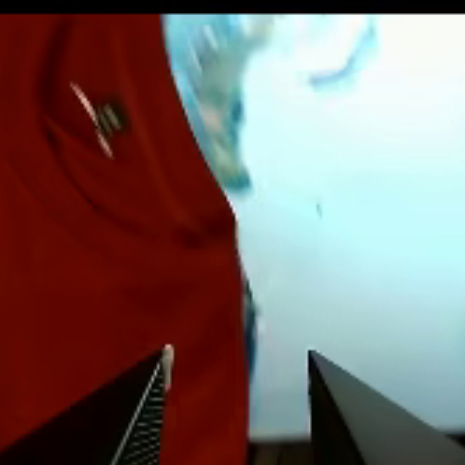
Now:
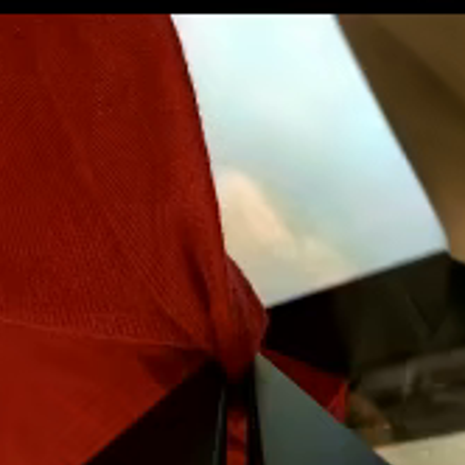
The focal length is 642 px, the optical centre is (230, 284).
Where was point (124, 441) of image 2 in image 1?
on the gripper
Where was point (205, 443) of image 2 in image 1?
on the gripper
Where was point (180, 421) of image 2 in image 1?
on the gripper
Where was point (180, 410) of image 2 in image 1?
on the gripper
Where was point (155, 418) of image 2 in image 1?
on the gripper
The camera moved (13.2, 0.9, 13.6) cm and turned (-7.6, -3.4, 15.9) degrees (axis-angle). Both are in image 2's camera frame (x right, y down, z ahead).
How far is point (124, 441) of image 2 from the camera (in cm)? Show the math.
Match in image 1: it moves with the camera, so can't triangulate
Depth ~ 13.3 cm
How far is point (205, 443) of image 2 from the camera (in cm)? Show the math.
Match in image 1: it moves with the camera, so can't triangulate
Depth ~ 13.6 cm
